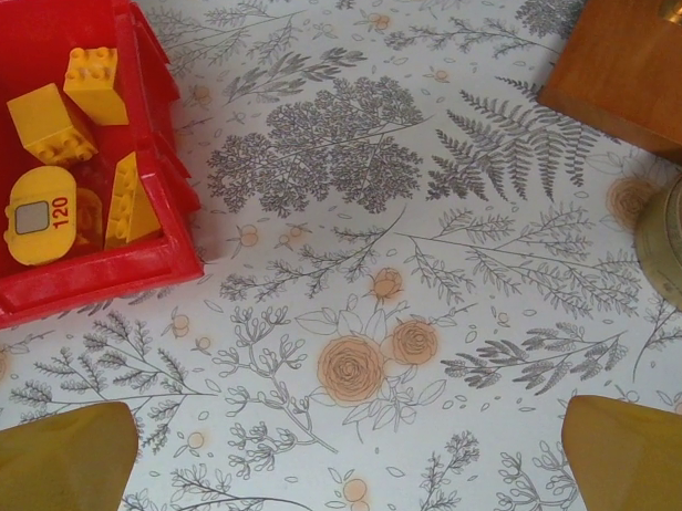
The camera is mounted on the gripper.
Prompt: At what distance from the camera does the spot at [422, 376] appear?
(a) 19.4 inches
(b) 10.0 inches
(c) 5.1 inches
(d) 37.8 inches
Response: (b) 10.0 inches

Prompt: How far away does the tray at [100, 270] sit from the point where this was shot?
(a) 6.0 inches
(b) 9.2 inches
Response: (b) 9.2 inches

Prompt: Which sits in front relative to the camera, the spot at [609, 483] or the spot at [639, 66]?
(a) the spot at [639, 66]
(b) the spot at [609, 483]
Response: (b) the spot at [609, 483]

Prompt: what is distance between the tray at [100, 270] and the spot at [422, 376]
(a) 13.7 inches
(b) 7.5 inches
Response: (b) 7.5 inches

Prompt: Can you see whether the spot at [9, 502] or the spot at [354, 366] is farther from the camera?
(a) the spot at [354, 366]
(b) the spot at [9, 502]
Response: (a) the spot at [354, 366]

